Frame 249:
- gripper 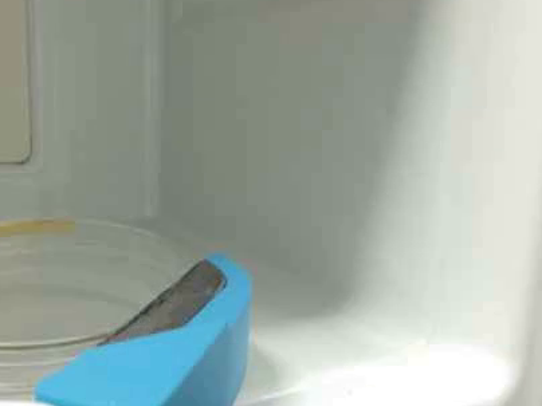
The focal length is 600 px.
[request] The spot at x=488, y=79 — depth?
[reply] 19.9 centimetres.
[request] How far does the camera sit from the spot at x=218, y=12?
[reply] 32.5 centimetres.
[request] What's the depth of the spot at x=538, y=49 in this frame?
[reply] 18.5 centimetres.
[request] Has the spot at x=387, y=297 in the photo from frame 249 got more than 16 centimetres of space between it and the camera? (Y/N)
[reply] Y.
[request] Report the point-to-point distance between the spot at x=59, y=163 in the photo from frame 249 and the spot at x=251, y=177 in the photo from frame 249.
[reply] 12.6 centimetres.
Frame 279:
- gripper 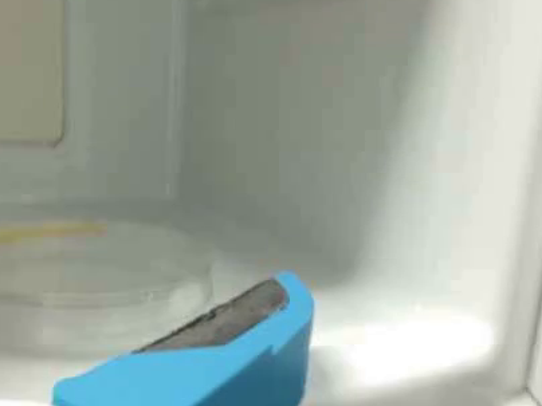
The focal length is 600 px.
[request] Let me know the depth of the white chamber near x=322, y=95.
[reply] 30.1 centimetres.
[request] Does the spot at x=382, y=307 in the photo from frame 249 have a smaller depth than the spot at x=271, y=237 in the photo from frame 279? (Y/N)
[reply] Y.
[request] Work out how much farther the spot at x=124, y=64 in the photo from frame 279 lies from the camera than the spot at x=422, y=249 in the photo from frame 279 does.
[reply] 13.5 centimetres.
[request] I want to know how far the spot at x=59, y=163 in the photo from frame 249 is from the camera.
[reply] 35.5 centimetres.
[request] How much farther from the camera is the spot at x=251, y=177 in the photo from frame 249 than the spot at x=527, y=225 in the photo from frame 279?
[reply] 9.5 centimetres.
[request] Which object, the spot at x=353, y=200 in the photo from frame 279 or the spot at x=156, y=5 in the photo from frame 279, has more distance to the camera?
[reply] The spot at x=156, y=5 in the photo from frame 279.
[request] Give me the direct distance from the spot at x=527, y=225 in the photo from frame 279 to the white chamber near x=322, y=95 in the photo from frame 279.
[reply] 12.3 centimetres.
